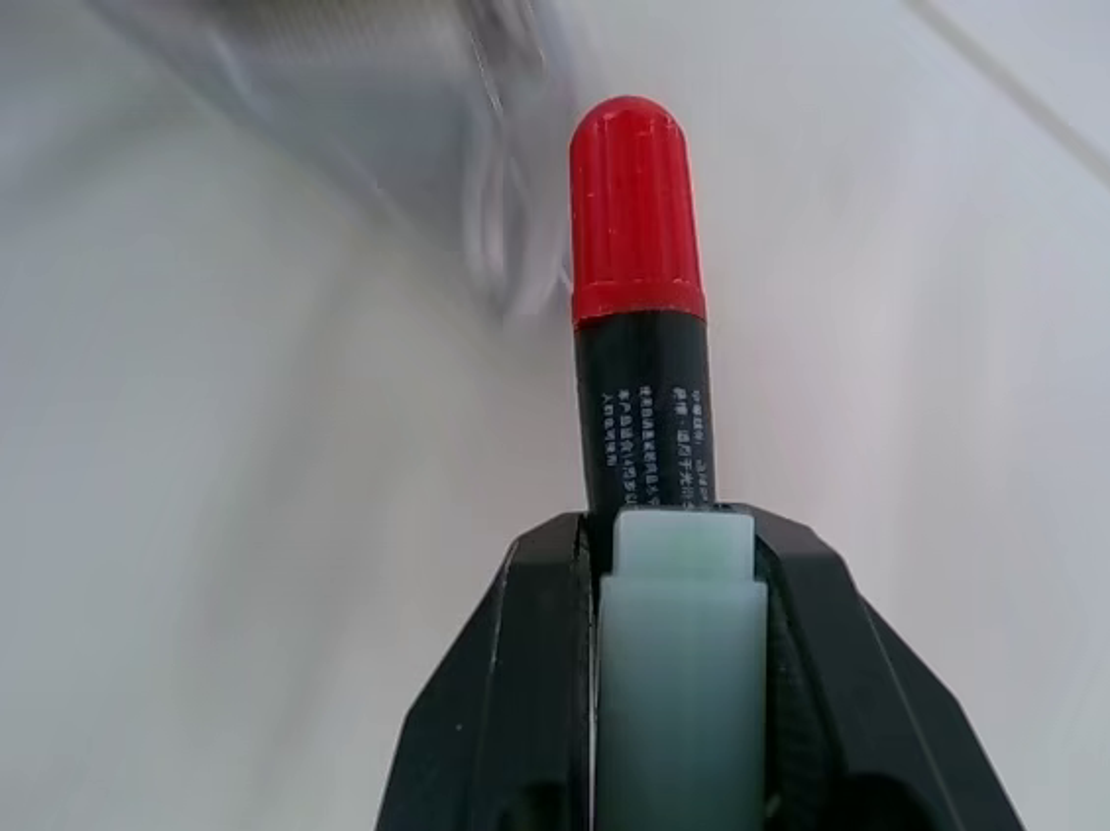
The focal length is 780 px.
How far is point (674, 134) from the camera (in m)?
0.103
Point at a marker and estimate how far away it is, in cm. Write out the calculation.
Pixel: (639, 305)
Edges: (572, 312), (703, 301)
Span in the image = sqrt((703 - 572)^2 + (312 - 301)^2) = 131 px
Physical span: about 1.6 cm
Distance from the camera = focal length * physical span / span in the image = 780 * 1.6 / 131 = 9.5 cm
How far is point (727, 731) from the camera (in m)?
0.070
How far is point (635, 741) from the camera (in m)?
0.070
